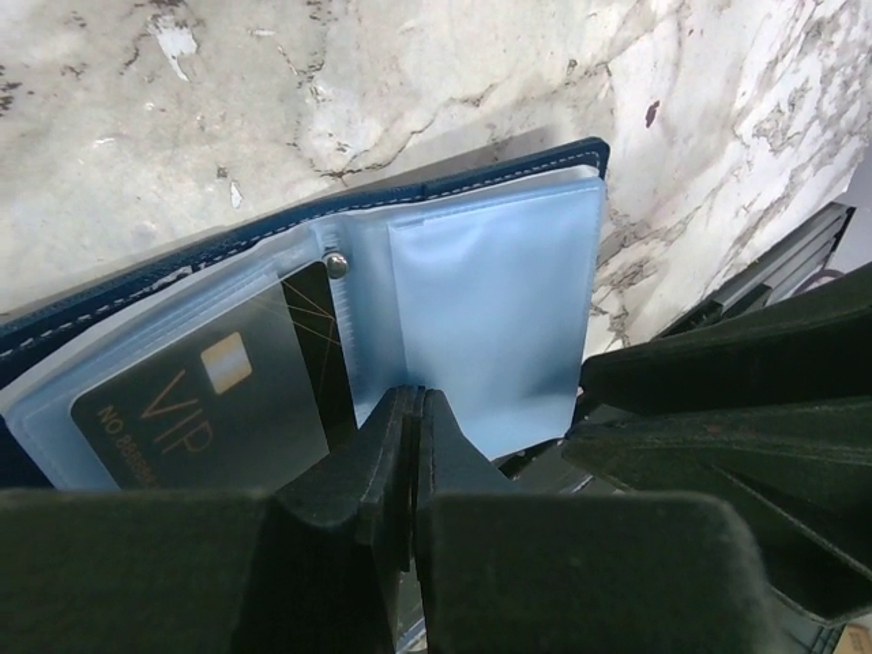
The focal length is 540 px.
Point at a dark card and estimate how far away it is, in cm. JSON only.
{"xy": [240, 402], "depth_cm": 10.8}
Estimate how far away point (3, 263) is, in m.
0.083
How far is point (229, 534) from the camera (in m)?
0.032
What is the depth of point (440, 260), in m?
0.123
